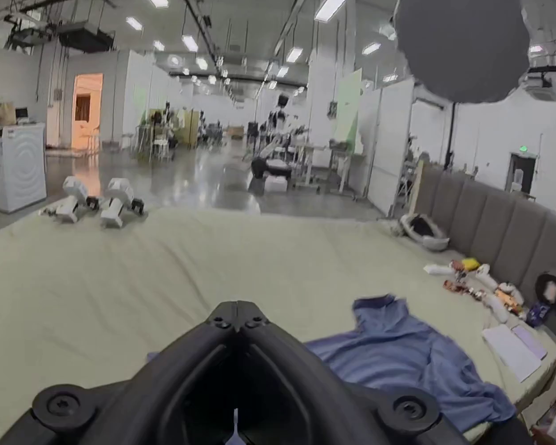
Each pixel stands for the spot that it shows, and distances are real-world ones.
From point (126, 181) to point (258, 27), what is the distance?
26.602ft

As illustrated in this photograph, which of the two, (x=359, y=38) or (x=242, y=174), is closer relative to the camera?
(x=242, y=174)

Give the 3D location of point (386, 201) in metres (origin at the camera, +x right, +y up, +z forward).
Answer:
(1.468, 0.251, 3.223)

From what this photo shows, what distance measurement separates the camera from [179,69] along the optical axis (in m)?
6.61

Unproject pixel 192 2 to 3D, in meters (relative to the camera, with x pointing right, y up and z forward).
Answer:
(-1.846, 5.242, 4.214)

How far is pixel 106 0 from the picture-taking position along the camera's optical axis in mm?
3852

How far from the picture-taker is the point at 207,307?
0.55m

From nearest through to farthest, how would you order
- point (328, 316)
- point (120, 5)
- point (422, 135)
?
point (328, 316) < point (120, 5) < point (422, 135)

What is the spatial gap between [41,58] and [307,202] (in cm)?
811.8

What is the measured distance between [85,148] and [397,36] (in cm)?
749.9

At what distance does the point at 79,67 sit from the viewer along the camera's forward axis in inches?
187.04

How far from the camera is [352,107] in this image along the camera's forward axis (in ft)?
12.97

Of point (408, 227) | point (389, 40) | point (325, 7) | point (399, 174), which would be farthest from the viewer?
point (389, 40)

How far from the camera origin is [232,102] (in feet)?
23.17

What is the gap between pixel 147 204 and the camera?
3.665 ft

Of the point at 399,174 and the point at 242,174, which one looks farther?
the point at 242,174

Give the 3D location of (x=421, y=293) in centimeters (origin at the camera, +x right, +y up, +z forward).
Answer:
(47.0, -23.4, 72.9)

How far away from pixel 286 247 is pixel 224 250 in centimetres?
22.8

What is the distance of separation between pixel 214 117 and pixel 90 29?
454.7 centimetres

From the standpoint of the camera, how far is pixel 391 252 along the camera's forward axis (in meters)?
1.00

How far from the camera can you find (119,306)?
47.1 cm

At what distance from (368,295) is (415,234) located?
0.59m

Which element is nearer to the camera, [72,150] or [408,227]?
[408,227]
